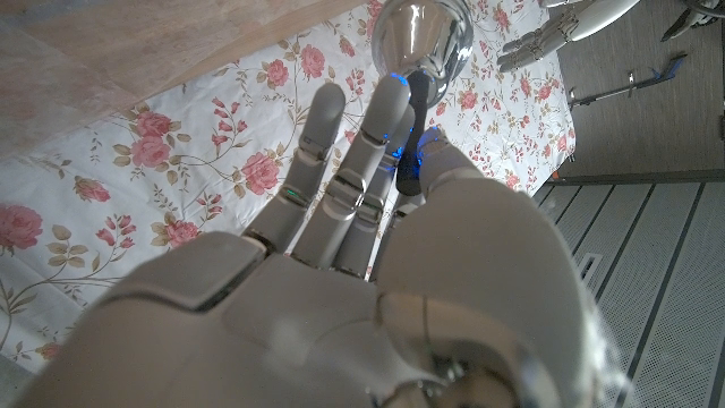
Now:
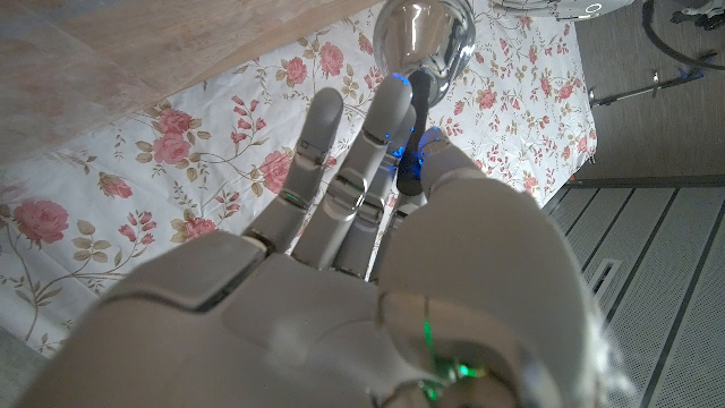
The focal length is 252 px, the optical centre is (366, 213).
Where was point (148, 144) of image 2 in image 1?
[126, 147]
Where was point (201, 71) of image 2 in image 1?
[178, 74]
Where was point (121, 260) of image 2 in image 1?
[99, 264]
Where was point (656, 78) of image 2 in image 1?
[631, 79]
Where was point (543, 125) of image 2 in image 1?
[523, 124]
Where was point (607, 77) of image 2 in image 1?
[586, 78]
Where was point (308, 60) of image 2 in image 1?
[289, 62]
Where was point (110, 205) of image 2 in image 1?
[87, 209]
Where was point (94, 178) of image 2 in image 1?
[69, 182]
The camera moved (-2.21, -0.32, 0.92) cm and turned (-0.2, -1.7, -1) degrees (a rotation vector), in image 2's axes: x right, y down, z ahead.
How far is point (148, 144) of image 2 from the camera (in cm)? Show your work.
Match in image 1: (126, 147)
Lens distortion: small
Without the rotation = (126, 147) rotated by (0.2, 1.7, 1) degrees = (141, 144)
Parallax in x = 141 - 148 = -7 px, too small to triangulate
Estimated depth: about 47.4 cm
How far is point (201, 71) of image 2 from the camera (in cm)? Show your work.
Match in image 1: (178, 74)
Lens distortion: small, but non-square pixels can throw off triangulation
Estimated depth: about 44.3 cm
